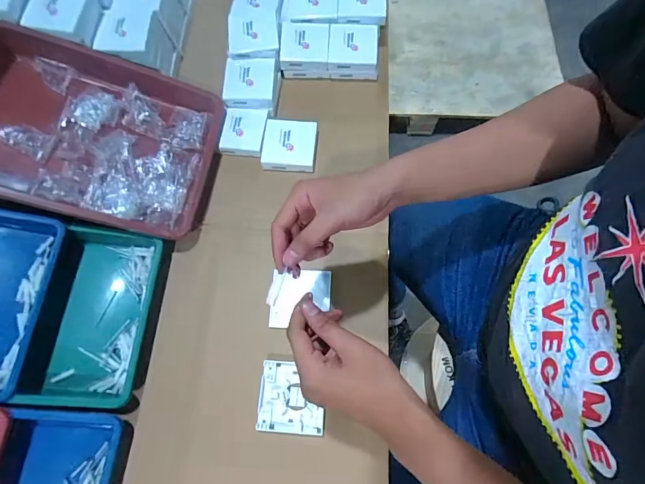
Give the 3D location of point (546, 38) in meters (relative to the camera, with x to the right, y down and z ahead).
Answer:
(0.901, -0.818, 1.515)

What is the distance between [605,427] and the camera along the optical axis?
22.8cm

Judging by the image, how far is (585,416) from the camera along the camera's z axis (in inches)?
9.50

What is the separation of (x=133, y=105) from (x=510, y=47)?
1.520 metres

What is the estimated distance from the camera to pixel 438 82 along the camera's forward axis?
57.38 inches

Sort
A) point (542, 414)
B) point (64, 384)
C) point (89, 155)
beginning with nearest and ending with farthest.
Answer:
point (542, 414) → point (64, 384) → point (89, 155)

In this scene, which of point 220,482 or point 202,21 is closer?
point 220,482

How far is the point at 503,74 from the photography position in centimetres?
151.1

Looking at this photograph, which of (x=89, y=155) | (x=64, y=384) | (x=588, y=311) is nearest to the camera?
(x=588, y=311)

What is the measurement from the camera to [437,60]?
151.6 cm

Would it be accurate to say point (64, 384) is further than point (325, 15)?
No

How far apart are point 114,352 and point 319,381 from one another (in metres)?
0.343

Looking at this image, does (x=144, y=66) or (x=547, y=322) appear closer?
(x=547, y=322)

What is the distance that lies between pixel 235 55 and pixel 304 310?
1.605ft

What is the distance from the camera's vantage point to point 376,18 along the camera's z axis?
2.193 ft

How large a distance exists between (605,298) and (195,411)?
0.548 meters

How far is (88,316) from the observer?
538 millimetres

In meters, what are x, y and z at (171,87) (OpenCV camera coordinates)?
(-0.248, -0.253, 0.619)

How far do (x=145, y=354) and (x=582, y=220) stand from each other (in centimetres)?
55.0

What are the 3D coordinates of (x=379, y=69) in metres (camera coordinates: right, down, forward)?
(0.105, -0.317, 0.693)

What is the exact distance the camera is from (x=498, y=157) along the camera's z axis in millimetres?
384

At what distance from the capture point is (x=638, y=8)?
0.299 metres

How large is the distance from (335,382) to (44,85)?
0.633 meters
